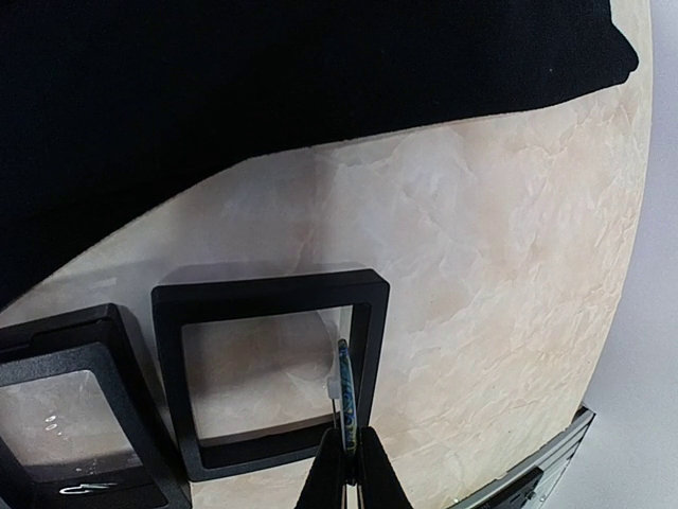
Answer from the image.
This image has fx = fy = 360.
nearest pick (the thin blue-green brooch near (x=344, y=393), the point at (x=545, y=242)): The thin blue-green brooch near (x=344, y=393)
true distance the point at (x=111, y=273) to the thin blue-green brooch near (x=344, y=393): 0.07 metres
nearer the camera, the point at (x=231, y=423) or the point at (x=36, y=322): The point at (x=36, y=322)
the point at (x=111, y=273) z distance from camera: 0.08 metres
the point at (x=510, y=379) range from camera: 0.19 metres
